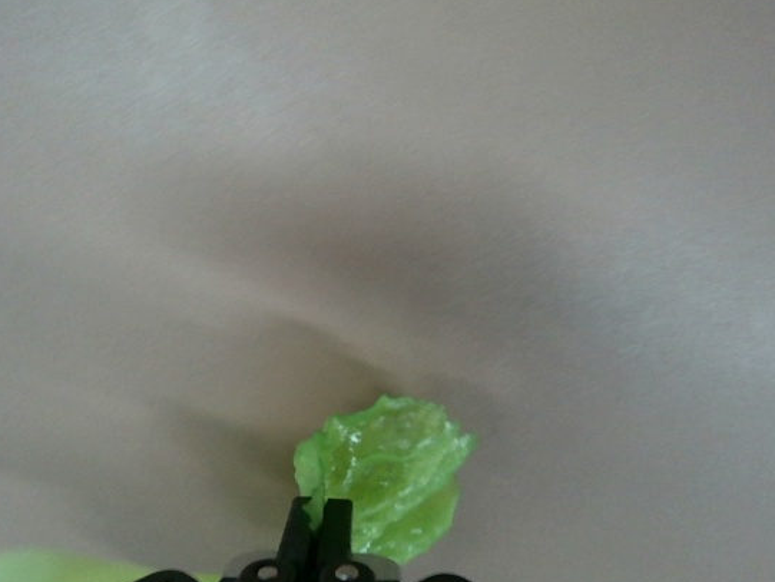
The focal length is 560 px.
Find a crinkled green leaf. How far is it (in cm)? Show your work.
Position in the image: (390, 456)
Edge pixels: (298, 447), (457, 496)
Size in pixels = √((457 - 298)² + (496 - 447)²) = 166 px
True size ≈ 5.6 cm
Distance = focal length × true size / size in pixels = 560 × 5.6 / 166 = 18.9 cm
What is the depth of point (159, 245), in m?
0.19
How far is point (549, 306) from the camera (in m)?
0.21
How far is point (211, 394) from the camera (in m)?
0.21
